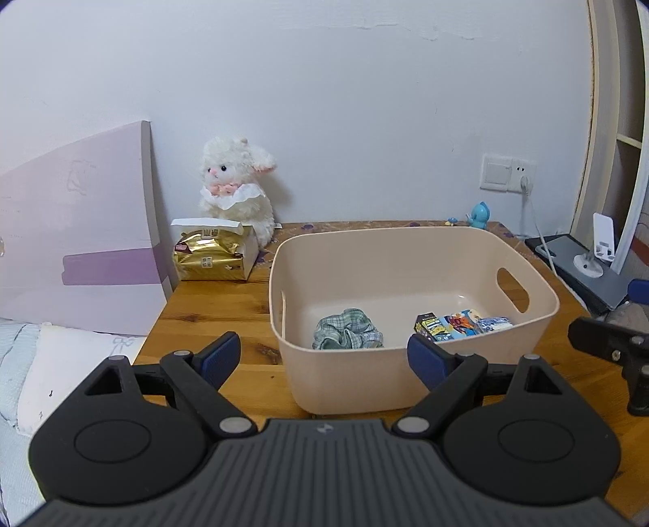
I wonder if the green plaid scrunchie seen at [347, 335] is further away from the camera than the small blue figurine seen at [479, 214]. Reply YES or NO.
NO.
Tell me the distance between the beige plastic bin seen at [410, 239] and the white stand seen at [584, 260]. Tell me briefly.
About 596 millimeters.
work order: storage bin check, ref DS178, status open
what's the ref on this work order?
DS178
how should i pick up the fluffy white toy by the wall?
grip its body gently so you don't squash it or pull on its ears.
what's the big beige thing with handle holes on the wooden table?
a plastic storage bin
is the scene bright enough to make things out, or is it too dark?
it's bright enough, with even light and the objects easy to make out.
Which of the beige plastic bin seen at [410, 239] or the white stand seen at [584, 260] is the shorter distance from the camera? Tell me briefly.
The beige plastic bin is in front.
